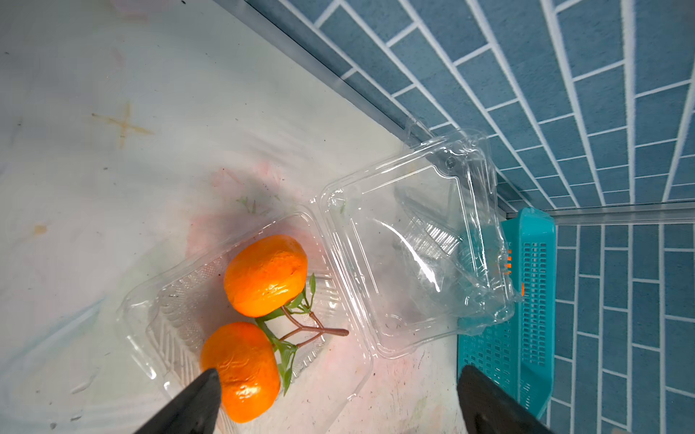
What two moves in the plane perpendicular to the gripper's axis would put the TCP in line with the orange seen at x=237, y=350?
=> left 67 millimeters; down 47 millimeters
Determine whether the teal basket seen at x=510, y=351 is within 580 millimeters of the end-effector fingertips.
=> yes
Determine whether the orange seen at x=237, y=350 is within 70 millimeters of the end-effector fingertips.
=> no
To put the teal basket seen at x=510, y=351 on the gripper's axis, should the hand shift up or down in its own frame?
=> down
